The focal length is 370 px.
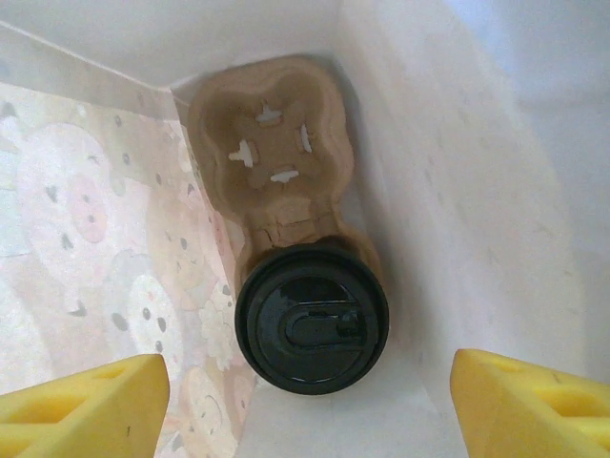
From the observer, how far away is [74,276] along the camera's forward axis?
0.14 meters

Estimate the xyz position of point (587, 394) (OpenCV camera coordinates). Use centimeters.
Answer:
(5.3, 3.1, 6.9)

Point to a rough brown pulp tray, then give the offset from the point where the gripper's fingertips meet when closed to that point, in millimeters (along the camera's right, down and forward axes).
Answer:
(272, 125), offset (-28, -116, 195)

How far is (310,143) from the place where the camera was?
0.28 metres

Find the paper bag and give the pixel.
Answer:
(448, 191)

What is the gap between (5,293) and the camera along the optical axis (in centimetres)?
10.9

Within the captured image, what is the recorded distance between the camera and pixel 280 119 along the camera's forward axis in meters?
0.29

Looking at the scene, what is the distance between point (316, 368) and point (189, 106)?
182 millimetres

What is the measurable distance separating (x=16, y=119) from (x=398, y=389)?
22.7 centimetres

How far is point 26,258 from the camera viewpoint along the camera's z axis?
117mm

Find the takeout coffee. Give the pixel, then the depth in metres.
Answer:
(312,329), 0.204 metres

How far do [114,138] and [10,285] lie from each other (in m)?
0.09

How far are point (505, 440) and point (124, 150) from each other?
0.611 feet

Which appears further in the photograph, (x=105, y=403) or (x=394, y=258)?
(x=394, y=258)

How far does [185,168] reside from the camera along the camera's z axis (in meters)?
0.24

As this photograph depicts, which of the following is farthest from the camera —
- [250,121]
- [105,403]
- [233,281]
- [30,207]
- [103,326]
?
[250,121]

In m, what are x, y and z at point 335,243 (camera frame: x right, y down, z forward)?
(0.021, 0.010, 0.264)

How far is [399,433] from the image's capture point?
19.6 centimetres

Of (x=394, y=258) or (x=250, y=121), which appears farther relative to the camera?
(x=250, y=121)

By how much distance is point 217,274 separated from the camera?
0.25 m
